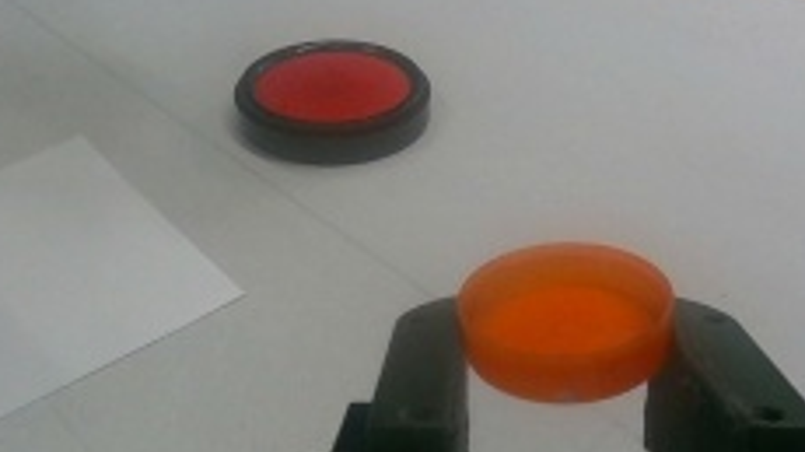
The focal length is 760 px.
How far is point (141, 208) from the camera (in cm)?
23.5
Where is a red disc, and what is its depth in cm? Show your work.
Pixel: (330, 85)
Edge pixels: (257, 85), (411, 85)
Apparent size = 411 - 257 = 154 px
True size: about 5.5 cm
Distance from the camera = focal length * true size / apparent size = 760 * 5.5 / 154 = 27.1 cm
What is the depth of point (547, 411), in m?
0.185
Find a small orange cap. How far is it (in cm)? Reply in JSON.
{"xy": [561, 303], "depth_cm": 10.0}
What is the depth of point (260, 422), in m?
0.179
